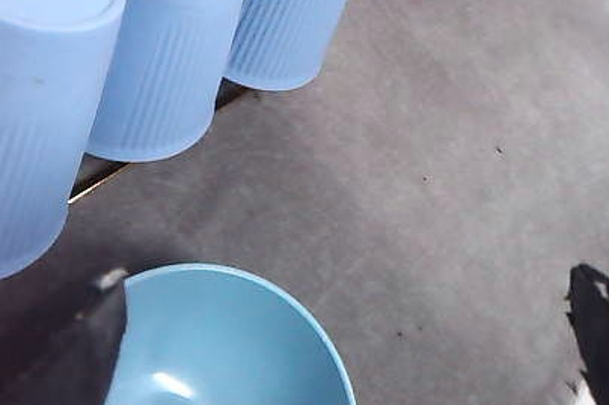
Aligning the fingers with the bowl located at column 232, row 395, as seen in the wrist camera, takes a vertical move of 0.138 m down.
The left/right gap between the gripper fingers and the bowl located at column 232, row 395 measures 0.050 m to the left.
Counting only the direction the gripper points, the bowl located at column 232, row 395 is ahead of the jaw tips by 0.128 m.
